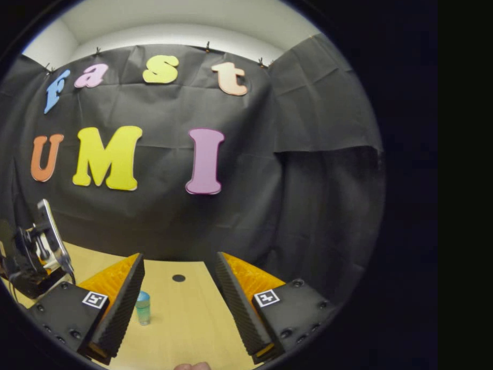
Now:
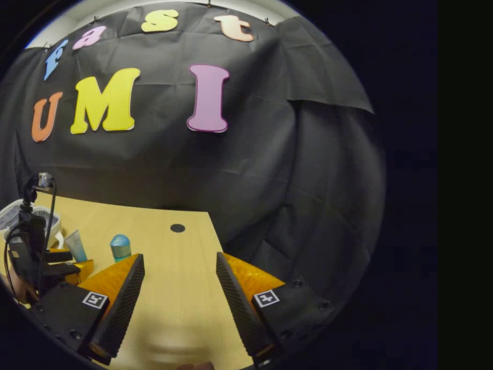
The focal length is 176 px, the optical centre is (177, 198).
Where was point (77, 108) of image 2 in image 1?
[80, 159]
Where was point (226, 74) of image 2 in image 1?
[221, 137]
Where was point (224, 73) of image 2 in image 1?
[220, 136]
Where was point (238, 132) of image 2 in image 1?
[230, 190]
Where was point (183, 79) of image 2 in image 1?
[182, 143]
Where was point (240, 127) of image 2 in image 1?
[232, 185]
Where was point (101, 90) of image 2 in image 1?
[104, 145]
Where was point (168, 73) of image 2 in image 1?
[168, 135]
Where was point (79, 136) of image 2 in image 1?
[81, 187]
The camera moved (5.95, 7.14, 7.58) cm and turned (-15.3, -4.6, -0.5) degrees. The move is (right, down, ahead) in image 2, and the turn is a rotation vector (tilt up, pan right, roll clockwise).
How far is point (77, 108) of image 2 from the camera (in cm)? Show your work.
Match in image 1: (80, 159)
Lens distortion: too large to triangulate
Depth by eye ~ 66.2 cm
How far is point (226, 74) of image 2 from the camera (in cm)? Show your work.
Match in image 1: (221, 137)
Lens distortion: too large to triangulate
Depth by eye ~ 59.8 cm
